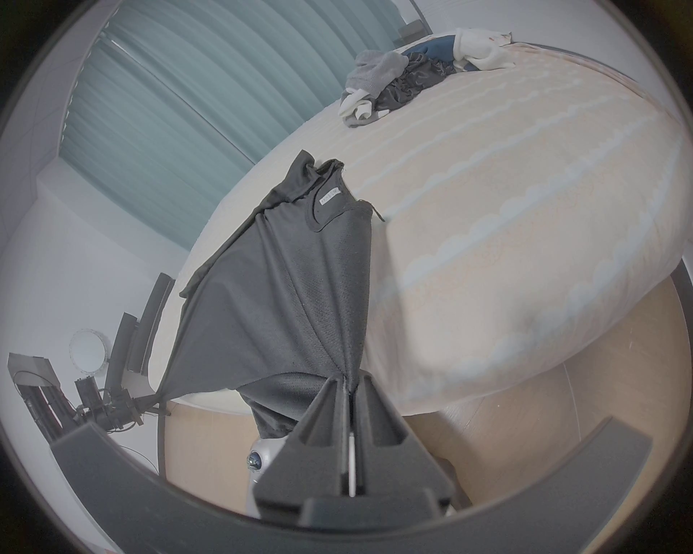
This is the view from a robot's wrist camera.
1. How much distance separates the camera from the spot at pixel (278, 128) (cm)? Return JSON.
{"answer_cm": 123.4}
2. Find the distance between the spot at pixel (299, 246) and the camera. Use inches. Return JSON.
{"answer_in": 8.1}
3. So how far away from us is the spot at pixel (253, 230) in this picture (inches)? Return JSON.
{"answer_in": 13.9}
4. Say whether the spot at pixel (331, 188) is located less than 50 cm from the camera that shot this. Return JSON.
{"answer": true}
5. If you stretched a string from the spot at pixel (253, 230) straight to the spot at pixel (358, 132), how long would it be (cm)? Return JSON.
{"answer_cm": 30.2}
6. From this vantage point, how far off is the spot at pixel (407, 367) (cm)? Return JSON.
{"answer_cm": 10.9}
